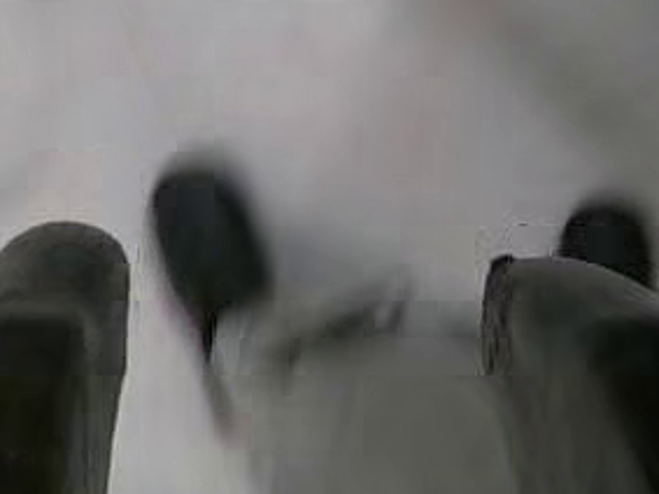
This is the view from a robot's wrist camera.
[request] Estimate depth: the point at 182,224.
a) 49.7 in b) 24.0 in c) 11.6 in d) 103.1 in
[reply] b) 24.0 in
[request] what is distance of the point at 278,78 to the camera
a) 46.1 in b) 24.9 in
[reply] b) 24.9 in
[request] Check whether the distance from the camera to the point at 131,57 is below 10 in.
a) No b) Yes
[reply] a) No
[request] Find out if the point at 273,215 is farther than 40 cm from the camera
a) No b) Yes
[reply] b) Yes
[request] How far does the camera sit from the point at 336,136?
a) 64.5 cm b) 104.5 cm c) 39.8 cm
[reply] a) 64.5 cm
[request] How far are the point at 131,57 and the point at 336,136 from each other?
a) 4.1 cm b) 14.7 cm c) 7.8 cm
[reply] b) 14.7 cm
